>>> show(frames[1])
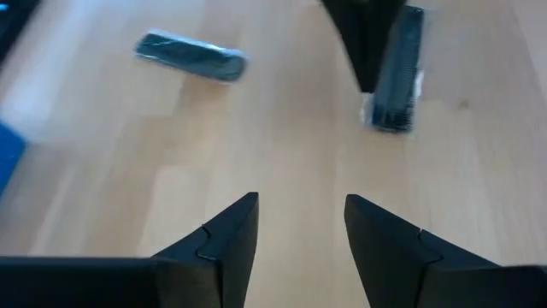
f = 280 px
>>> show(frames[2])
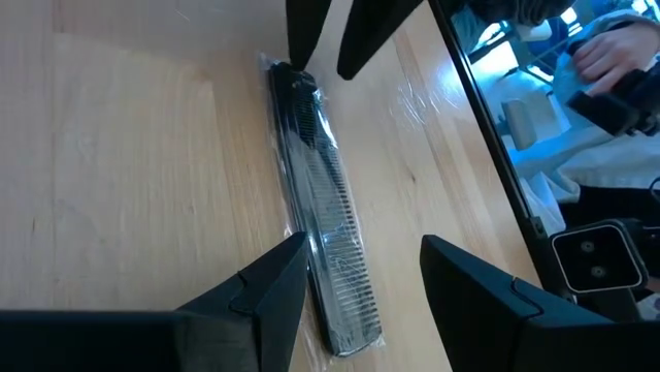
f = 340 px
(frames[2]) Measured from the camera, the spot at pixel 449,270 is 8.4 centimeters away.
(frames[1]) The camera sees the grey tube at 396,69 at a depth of 21.7 centimeters.
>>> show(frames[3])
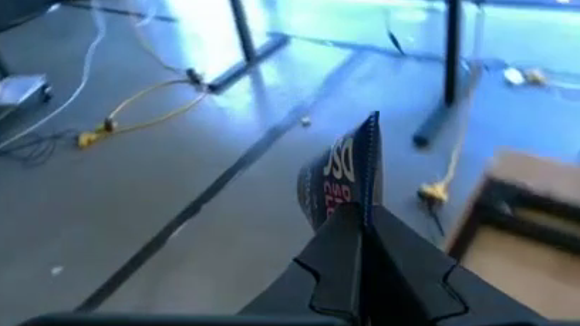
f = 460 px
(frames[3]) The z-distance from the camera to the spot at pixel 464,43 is 263.8 centimeters.
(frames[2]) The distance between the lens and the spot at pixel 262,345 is 6.1 centimeters.
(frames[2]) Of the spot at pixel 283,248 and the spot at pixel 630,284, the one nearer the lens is the spot at pixel 283,248.
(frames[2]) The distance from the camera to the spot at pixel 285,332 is 7.9 centimeters.
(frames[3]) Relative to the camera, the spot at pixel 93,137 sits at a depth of 252.6 centimeters.
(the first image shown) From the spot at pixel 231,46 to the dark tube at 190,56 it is 4.1 centimeters.
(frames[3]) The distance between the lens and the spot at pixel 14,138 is 267.5 centimeters.
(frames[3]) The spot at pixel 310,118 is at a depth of 233.4 centimeters.
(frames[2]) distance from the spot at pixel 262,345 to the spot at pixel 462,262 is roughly 5.1 centimeters
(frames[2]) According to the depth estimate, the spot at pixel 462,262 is 8.3 centimeters from the camera.
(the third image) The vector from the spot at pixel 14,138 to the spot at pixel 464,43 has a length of 264.8 centimeters.
